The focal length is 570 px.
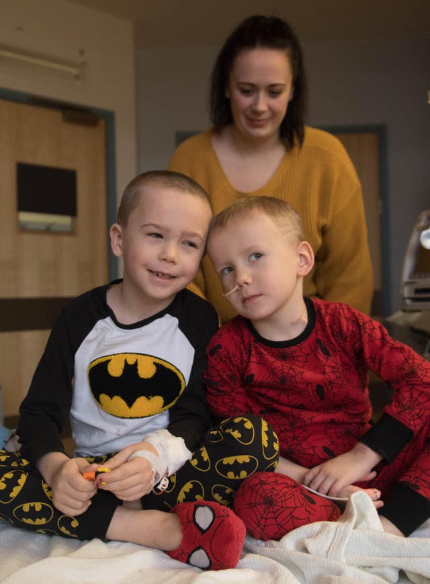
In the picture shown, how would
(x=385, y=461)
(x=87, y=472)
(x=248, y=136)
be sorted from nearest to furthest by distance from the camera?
(x=87, y=472), (x=385, y=461), (x=248, y=136)

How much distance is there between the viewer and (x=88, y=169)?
400 centimetres

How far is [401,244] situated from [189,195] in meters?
3.91

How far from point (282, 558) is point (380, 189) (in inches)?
169

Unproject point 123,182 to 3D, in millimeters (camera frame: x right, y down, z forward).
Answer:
(-658, -786, 4125)

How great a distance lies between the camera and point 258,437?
1.07m

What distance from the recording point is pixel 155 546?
3.30 feet

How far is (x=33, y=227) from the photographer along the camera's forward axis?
12.3 feet

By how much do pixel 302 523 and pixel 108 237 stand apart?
332cm

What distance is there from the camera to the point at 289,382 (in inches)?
47.5

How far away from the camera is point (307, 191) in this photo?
168 cm

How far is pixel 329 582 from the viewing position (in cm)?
82

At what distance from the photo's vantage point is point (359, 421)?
1.26m

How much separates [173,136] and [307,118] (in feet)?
10.1

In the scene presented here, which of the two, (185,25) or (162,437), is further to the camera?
(185,25)

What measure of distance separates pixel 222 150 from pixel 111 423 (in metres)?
0.94

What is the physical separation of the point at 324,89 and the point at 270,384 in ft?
13.4

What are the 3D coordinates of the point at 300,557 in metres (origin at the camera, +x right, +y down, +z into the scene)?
(0.13, 0.41, 0.89)

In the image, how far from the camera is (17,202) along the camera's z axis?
3.65 m

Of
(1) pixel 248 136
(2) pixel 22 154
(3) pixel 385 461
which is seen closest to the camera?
(3) pixel 385 461

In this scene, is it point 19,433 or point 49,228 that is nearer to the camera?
point 19,433

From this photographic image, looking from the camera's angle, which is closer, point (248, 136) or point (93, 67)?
point (248, 136)

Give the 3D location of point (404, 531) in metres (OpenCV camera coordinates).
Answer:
(0.33, 0.42, 1.00)
